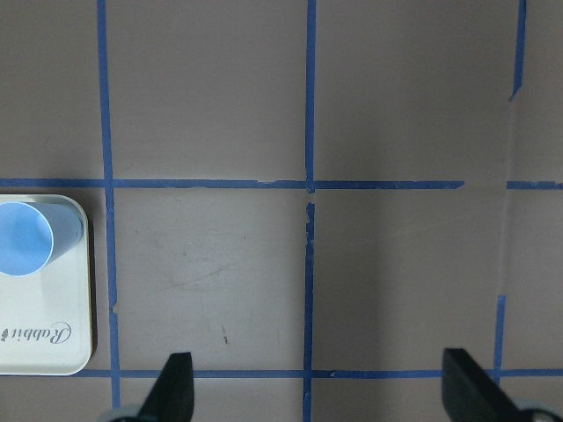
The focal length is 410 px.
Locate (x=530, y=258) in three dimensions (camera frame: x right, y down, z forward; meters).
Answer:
(0.306, 0.057, 0.505)

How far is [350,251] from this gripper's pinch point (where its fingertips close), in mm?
349

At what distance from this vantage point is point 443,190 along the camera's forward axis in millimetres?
495

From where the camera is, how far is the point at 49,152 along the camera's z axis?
48.5 centimetres

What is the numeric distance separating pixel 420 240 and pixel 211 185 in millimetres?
264

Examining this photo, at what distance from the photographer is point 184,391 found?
133 millimetres

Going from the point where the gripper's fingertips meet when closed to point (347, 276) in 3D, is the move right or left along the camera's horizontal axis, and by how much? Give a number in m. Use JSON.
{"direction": "right", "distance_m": 0.066}

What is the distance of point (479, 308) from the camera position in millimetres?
511

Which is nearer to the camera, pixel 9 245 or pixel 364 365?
pixel 9 245

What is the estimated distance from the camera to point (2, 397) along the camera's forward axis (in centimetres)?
51.7

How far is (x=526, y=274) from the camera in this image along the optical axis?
507 millimetres

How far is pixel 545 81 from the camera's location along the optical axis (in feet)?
1.581

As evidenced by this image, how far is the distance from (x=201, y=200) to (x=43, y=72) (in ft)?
0.771

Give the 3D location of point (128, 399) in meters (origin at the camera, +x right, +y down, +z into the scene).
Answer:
(-0.198, 0.239, 0.520)

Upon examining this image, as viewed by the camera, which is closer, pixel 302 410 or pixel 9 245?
pixel 9 245

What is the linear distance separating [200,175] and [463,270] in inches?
13.52

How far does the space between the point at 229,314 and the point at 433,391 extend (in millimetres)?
280

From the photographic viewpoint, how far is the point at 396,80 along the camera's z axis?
48.0cm

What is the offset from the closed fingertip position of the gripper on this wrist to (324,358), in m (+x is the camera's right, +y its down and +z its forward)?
(0.038, 0.127, 0.356)

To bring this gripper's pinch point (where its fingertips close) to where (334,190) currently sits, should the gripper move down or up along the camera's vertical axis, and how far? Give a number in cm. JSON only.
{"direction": "up", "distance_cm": 8.5}

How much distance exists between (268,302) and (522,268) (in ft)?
1.047

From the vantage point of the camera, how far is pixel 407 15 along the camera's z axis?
47.2 centimetres

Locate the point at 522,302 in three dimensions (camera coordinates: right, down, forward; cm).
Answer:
(30.0, 11.3, 51.1)

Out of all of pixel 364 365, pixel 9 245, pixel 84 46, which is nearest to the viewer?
pixel 9 245

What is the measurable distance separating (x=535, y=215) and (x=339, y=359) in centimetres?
30.0

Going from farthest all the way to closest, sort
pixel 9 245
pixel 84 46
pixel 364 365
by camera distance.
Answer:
1. pixel 364 365
2. pixel 84 46
3. pixel 9 245
